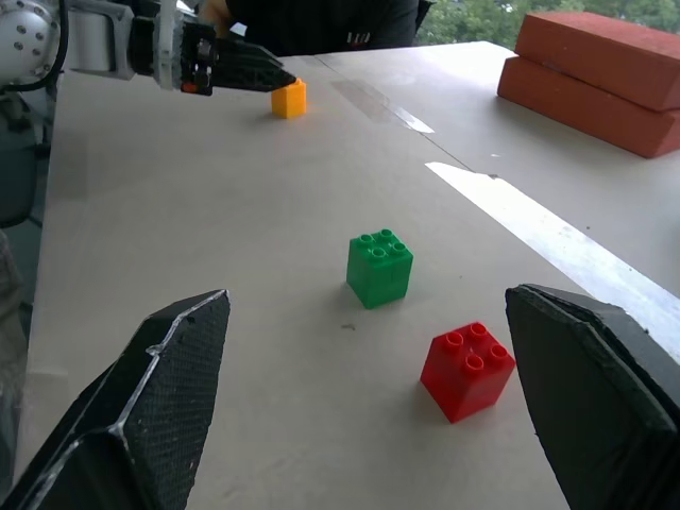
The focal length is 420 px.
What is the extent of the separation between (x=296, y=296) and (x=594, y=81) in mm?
471

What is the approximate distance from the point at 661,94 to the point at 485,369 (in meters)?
0.434

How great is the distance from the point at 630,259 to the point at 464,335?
204 millimetres

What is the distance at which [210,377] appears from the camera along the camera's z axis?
0.291 ft

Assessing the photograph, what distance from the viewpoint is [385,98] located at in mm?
576

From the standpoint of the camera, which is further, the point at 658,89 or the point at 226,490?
the point at 658,89

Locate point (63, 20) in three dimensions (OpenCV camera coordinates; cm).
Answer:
(-21.1, -18.4, 32.2)

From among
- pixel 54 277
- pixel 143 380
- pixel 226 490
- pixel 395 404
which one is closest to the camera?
pixel 143 380

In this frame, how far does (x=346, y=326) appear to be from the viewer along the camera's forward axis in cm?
26.1

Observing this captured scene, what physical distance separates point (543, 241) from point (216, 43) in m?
0.327

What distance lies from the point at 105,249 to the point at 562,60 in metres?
0.568

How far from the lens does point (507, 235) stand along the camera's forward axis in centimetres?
34.3

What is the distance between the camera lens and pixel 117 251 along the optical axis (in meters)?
0.309

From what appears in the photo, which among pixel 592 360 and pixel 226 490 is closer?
pixel 592 360

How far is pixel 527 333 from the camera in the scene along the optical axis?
89mm

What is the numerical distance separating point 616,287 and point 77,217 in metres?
0.422

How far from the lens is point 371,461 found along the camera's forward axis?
0.642ft

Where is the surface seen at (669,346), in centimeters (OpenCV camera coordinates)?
(21.1, 5.7, 25.8)

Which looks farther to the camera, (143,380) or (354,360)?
(354,360)

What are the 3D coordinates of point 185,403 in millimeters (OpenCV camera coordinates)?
(-27, 27, 75)

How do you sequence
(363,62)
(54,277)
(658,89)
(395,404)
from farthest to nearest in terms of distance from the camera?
(363,62) → (658,89) → (54,277) → (395,404)

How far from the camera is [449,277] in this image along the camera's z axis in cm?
29.9

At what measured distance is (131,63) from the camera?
0.370 metres
